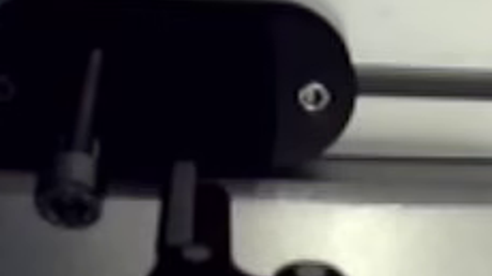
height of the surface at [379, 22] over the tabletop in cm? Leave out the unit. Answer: 0.0
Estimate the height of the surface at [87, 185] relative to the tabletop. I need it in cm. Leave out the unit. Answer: 5.2
